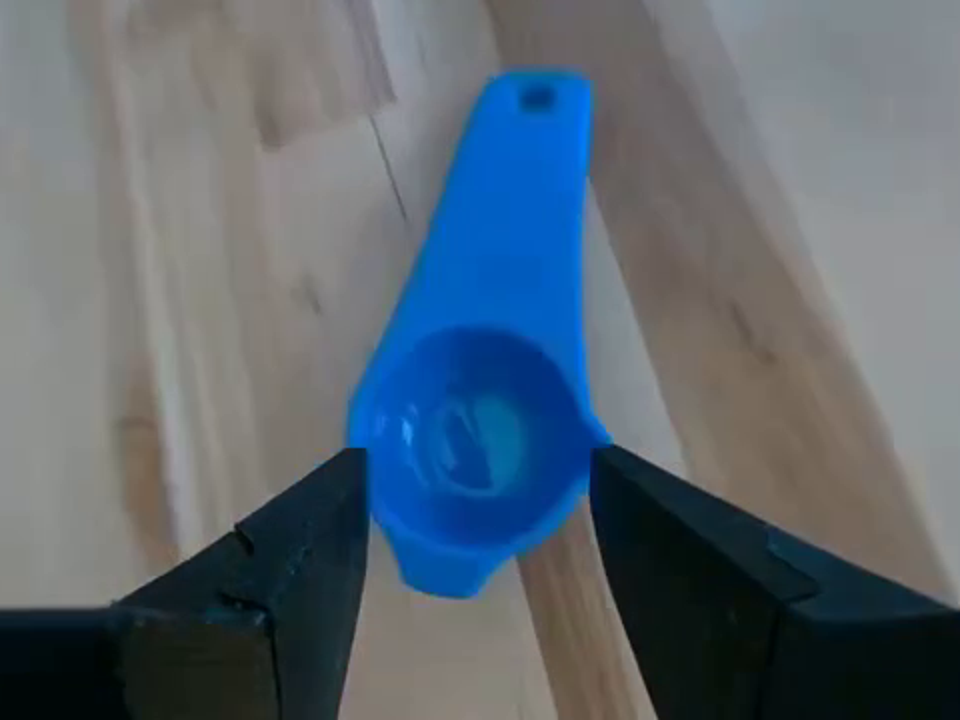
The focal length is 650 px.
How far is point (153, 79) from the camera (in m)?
0.213
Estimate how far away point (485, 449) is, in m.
0.144
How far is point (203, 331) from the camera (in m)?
0.189
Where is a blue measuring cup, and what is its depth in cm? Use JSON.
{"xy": [479, 431], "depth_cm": 14.5}
